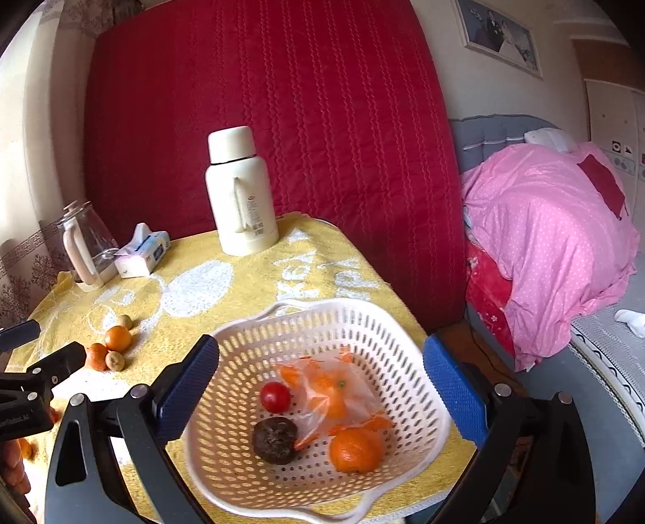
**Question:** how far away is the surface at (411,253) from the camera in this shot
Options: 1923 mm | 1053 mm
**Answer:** 1053 mm

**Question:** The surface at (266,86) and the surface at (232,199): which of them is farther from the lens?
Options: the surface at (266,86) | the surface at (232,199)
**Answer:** the surface at (266,86)

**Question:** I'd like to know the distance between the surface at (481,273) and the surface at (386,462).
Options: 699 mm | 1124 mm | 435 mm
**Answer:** 1124 mm

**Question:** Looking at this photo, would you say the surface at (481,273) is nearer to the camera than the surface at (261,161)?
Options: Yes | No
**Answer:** No

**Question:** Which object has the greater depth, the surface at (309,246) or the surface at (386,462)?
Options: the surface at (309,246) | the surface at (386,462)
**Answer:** the surface at (309,246)

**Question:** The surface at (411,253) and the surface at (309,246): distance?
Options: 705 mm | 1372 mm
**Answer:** 705 mm

